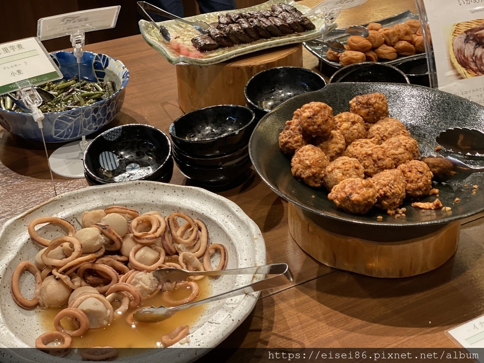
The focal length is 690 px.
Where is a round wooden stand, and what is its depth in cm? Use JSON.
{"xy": [374, 250], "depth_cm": 80.6}
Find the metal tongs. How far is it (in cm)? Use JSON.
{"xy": [246, 289], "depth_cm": 72.3}
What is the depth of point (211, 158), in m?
0.93
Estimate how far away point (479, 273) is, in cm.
83.0
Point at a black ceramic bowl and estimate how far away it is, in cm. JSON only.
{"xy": [128, 155], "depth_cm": 99.0}
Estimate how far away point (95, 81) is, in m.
1.17
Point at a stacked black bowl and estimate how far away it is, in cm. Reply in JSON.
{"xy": [214, 144], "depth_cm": 92.0}
